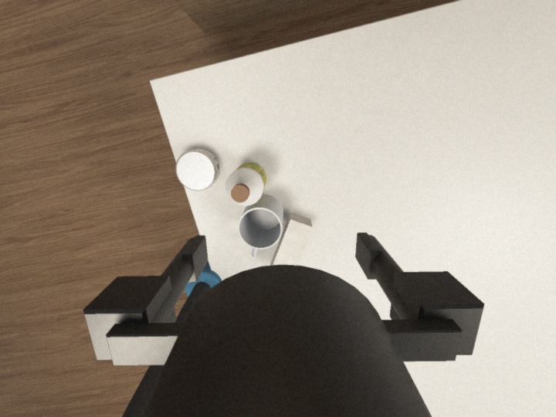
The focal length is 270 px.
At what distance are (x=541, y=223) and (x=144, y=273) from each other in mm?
1591

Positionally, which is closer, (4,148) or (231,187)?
(231,187)

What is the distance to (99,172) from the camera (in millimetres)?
1315

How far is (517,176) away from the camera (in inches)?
22.51

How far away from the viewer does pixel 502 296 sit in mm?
656

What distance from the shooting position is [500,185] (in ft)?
1.898

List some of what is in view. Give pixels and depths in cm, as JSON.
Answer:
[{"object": "bottle", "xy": [246, 184], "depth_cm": 46.5}, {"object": "can", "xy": [197, 169], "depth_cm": 55.7}, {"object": "mug", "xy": [262, 223], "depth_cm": 62.0}, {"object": "block", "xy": [292, 240], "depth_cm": 57.8}]

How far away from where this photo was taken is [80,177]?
4.350 feet

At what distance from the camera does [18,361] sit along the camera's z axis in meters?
1.689

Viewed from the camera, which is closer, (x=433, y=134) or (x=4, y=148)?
(x=433, y=134)

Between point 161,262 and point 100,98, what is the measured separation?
0.826 meters

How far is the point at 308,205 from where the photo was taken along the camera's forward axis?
0.607 m

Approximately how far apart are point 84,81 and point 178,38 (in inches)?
18.21

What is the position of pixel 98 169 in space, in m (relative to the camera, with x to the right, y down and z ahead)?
(-0.857, -0.186, 1.310)

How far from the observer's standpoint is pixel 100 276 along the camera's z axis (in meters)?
1.486

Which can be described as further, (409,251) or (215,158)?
(409,251)

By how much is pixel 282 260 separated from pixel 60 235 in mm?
1404

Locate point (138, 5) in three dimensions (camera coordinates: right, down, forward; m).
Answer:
(-0.560, -0.815, 1.104)
